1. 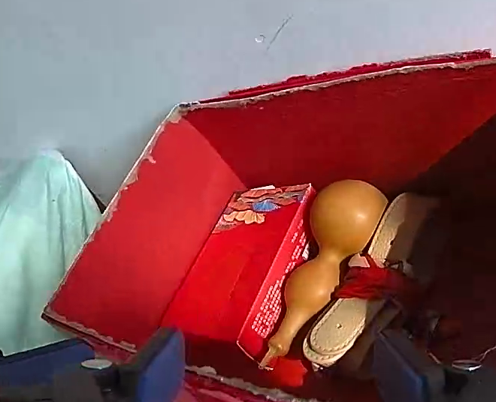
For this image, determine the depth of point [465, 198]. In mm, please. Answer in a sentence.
The camera is 292 mm from point [465, 198].
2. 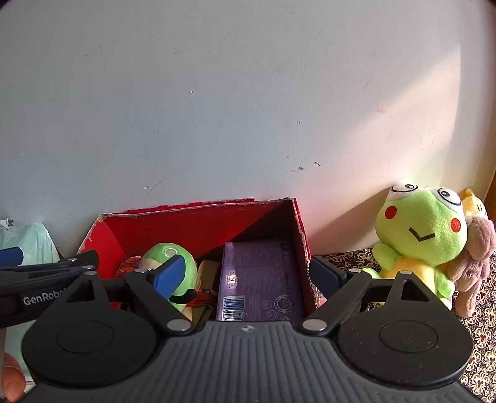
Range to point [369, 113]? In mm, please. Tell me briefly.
243 mm or so.
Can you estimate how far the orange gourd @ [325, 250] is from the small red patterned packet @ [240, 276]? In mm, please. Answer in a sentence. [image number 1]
They're about 58 mm apart.
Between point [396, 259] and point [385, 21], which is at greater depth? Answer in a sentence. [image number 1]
I'd go with point [396, 259].
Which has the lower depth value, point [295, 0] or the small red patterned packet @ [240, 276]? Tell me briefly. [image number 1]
point [295, 0]
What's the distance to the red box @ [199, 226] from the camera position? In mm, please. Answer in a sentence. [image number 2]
The red box @ [199, 226] sits about 307 mm away.
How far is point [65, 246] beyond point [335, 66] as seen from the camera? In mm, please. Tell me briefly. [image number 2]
125 mm, approximately.
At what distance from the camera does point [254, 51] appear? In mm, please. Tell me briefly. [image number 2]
About 205 mm.
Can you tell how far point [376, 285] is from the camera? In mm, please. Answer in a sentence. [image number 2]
That's 80 mm.
